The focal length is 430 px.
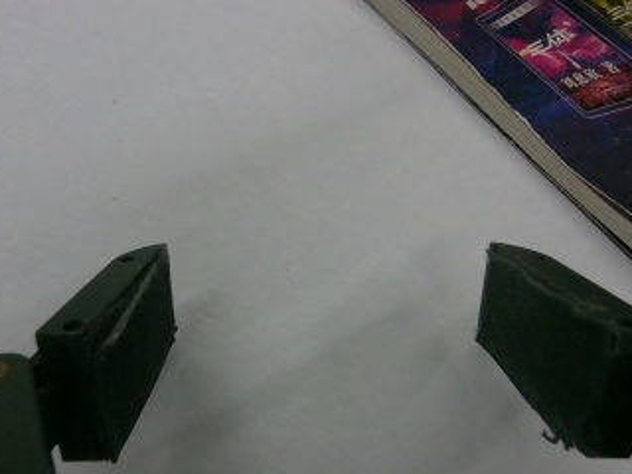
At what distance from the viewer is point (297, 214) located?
13.0 centimetres

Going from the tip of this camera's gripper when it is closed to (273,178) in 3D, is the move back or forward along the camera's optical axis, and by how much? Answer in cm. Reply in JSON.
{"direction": "forward", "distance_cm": 2.2}

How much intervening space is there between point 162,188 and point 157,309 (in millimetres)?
58

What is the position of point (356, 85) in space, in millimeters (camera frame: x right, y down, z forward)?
(15, -56, 160)

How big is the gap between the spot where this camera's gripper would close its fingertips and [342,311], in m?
0.013

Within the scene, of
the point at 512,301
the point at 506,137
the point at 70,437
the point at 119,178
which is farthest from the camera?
the point at 506,137

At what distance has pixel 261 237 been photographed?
0.410 feet

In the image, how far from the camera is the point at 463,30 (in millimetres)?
168

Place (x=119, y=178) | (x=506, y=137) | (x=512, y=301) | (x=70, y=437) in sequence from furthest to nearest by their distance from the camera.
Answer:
(x=506, y=137), (x=119, y=178), (x=512, y=301), (x=70, y=437)

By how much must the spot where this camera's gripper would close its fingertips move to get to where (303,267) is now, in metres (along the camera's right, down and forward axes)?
(-0.008, 0.001, 0.008)

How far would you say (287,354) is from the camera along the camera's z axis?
0.358ft

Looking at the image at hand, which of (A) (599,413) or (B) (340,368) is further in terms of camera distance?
(B) (340,368)

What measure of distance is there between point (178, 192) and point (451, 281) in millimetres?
85

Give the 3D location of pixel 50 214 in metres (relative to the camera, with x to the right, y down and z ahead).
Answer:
(-0.078, -0.007, 0.121)

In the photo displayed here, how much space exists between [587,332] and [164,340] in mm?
82

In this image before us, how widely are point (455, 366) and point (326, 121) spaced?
89mm

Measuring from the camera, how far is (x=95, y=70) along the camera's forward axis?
151mm

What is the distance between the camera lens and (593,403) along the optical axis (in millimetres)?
65

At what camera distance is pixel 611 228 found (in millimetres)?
133

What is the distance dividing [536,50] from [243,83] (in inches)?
4.39

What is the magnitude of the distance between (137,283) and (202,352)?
38mm

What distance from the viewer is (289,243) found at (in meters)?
0.125

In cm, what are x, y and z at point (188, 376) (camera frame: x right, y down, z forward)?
(-3.1, 3.4, 10.4)

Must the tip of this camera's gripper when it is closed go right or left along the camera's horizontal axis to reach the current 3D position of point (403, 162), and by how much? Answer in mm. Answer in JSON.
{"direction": "right", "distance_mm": 25}

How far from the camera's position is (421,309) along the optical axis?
119 mm

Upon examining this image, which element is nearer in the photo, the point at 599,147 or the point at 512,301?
the point at 512,301
